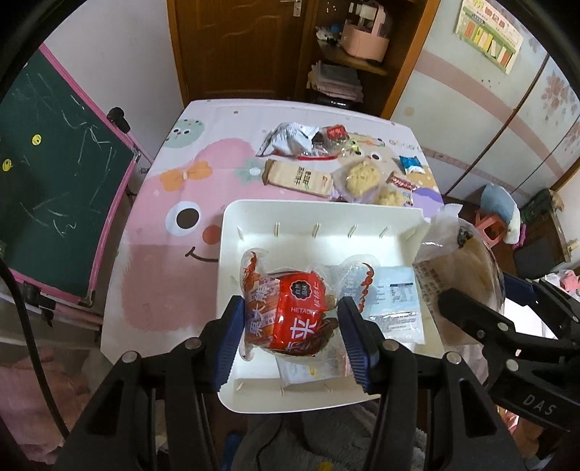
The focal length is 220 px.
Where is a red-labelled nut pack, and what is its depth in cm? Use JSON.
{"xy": [285, 303], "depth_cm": 10.2}
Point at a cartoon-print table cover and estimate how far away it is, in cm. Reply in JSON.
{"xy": [206, 166], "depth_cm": 39.8}
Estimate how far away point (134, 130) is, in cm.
86.4
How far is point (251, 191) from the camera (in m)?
0.380
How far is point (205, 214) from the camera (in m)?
0.354
